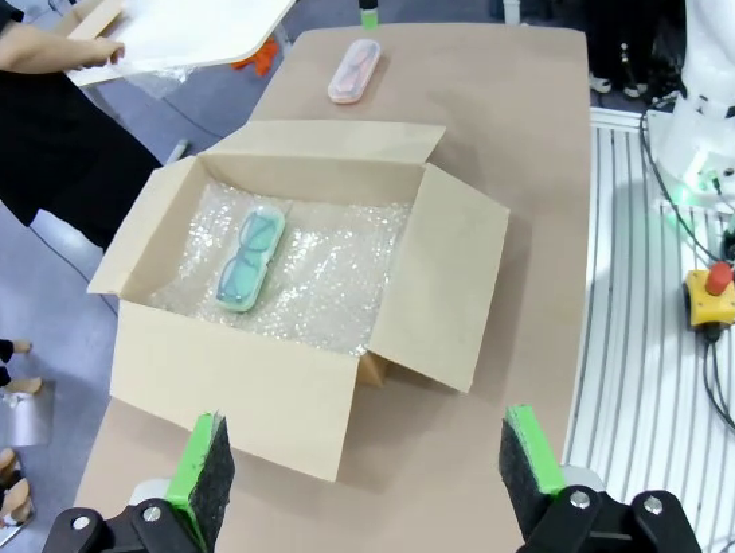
Q1. depth of the point at (550,197)
A1. It's roughly 63 cm from the lens.

Q2. From the viewpoint of this shot, is the point at (634,78) under 100 cm away? Write 1 for yes and 0 for no.
A2. 0

Q3. Which is at less depth: the point at (148,120) or the point at (74,185)?
A3. The point at (74,185) is closer to the camera.

Q4. In this picture, how far from the camera is the point at (731,311)?
A4. Roughly 56 cm.

